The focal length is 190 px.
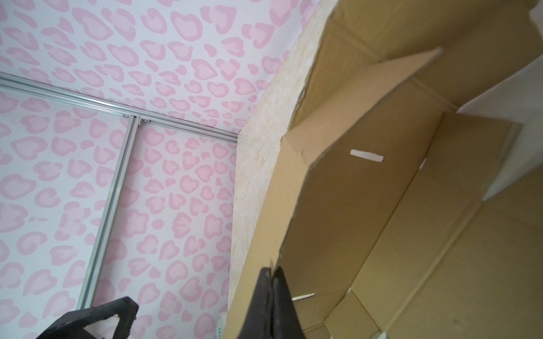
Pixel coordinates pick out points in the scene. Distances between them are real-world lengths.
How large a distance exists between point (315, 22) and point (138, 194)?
728 mm

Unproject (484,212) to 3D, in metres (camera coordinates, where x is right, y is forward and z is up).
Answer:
(0.155, 0.137, -0.029)

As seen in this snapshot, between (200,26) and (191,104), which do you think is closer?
(200,26)

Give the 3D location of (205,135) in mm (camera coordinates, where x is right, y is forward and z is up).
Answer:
(-284, 837, 143)

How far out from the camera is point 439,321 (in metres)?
0.15

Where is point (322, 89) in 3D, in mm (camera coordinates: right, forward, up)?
(26, 94, 37)

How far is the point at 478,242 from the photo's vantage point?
13.7cm

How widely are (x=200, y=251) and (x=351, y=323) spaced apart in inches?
24.78

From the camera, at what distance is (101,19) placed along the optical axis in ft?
1.49

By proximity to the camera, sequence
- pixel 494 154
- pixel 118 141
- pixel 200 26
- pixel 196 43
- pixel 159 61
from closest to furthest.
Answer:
pixel 494 154
pixel 200 26
pixel 196 43
pixel 159 61
pixel 118 141

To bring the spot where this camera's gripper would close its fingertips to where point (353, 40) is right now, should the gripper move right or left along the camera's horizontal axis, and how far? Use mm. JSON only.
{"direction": "right", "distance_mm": 38}

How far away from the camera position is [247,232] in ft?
1.81

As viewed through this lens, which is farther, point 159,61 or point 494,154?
point 159,61

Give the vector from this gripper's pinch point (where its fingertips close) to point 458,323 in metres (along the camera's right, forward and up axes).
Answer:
(0.138, 0.043, -0.053)

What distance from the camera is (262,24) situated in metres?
0.45

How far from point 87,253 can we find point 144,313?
245 mm

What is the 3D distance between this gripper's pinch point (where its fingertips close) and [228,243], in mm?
724

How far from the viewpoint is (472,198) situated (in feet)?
0.47

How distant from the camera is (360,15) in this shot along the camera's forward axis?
0.08m

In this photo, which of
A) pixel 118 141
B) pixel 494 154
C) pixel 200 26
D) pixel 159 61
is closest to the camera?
pixel 494 154

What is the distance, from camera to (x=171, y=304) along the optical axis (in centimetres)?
63.1

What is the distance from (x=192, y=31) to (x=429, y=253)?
1.966 feet

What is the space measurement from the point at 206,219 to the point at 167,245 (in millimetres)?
156

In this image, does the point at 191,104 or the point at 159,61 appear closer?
the point at 159,61

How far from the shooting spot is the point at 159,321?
0.60m

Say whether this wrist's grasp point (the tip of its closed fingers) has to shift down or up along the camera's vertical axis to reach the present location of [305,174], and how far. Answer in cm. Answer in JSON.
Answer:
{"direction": "up", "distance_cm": 4.9}
